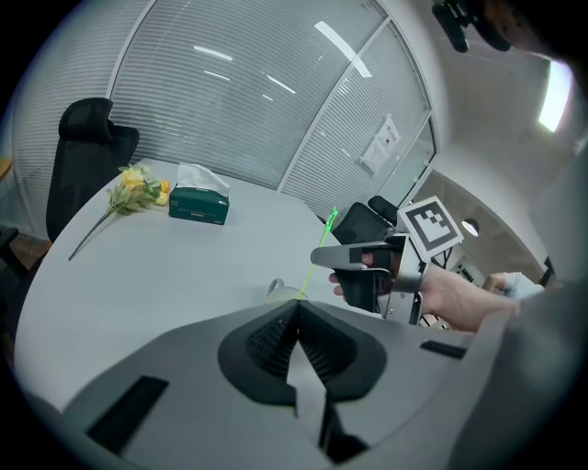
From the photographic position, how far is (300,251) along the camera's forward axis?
48.0 cm

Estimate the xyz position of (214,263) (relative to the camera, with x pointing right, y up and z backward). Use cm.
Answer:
(-17.7, -6.4, -27.6)

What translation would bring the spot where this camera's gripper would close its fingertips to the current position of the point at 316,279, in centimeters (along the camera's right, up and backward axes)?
(5.6, -8.1, -29.1)

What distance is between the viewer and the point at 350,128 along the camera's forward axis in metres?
0.785

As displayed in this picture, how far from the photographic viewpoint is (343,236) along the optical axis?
3.967ft

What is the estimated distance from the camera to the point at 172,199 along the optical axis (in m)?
0.272

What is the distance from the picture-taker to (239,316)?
0.248 ft

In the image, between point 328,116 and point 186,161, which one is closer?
point 186,161

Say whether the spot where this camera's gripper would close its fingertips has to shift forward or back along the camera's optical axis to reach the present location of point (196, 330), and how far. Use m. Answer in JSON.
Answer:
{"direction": "back", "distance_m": 0.056}

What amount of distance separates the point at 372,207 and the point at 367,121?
2.499 ft

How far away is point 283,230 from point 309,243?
0.114 m

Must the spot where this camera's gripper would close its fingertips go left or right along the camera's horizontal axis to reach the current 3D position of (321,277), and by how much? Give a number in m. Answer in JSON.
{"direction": "right", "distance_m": 0.072}

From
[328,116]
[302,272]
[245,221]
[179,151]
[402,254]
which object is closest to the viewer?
[402,254]

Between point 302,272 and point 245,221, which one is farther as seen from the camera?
point 245,221

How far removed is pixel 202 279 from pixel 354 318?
0.897 feet

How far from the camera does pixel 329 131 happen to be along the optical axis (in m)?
0.752

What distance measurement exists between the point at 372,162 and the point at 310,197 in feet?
2.190

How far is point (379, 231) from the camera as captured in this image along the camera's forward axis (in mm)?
1103

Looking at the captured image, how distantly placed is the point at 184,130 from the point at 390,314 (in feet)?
2.997

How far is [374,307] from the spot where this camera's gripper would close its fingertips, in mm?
131

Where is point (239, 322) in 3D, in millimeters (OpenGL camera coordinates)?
(-32, -50, -68)

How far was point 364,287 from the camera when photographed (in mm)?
183

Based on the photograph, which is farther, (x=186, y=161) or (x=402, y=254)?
(x=186, y=161)

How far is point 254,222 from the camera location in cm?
47.4

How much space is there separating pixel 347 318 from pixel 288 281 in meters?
0.283

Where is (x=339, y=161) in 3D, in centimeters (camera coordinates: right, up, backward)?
(32.7, 54.7, -93.0)

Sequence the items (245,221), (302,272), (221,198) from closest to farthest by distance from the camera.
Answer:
1. (221,198)
2. (302,272)
3. (245,221)
